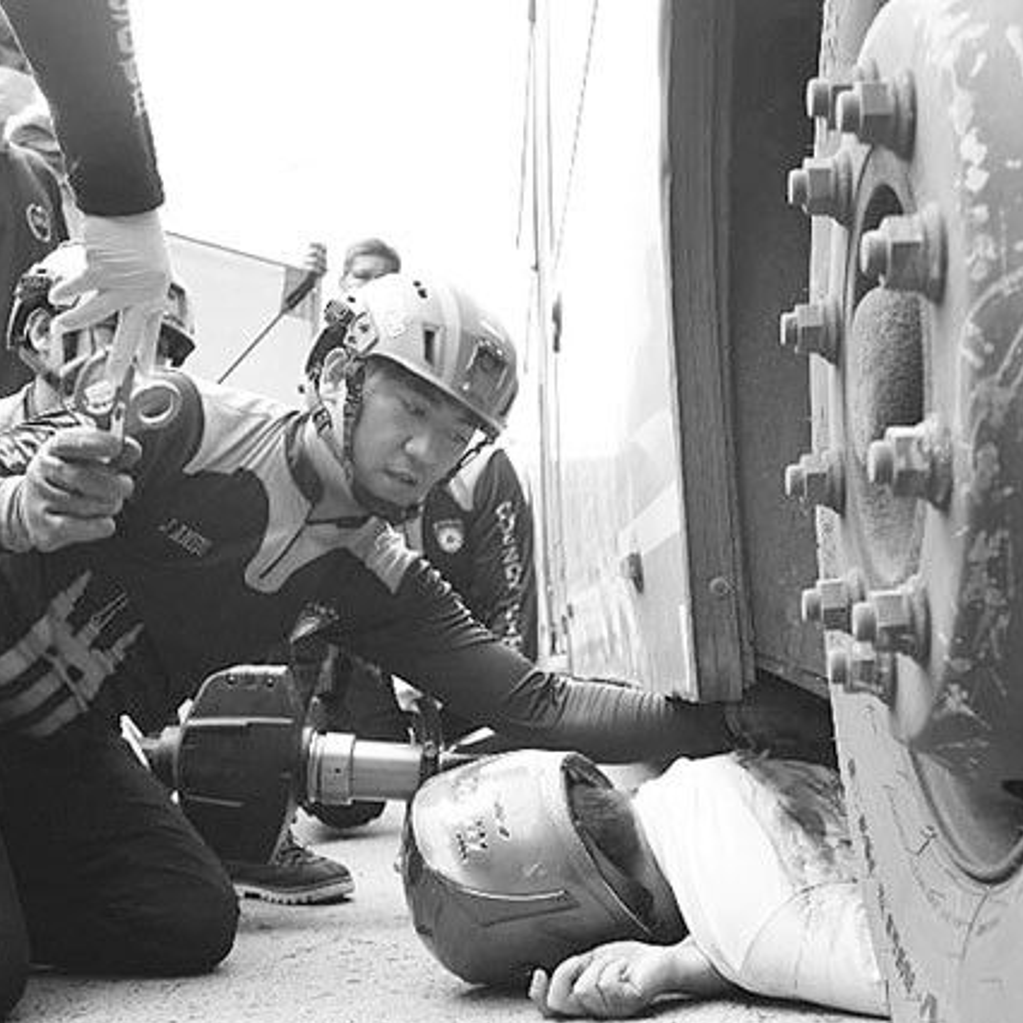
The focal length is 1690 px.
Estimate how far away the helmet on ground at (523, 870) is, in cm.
206.6
